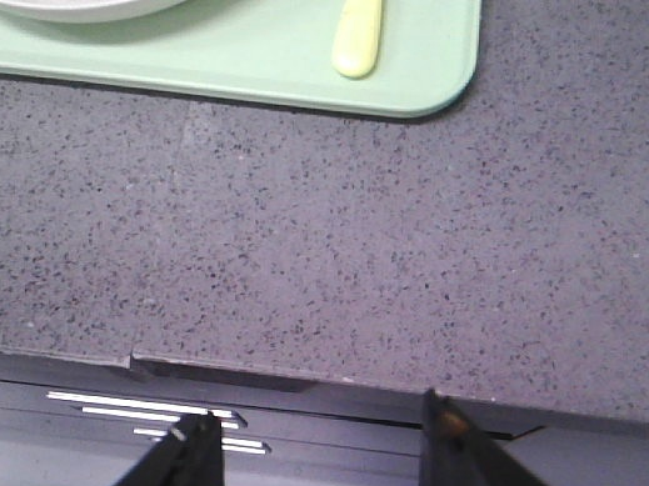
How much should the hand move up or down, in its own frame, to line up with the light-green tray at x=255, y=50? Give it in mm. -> up 72 millimetres
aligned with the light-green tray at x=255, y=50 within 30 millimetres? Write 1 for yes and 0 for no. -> 0
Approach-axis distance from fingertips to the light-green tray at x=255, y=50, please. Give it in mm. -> 248 millimetres
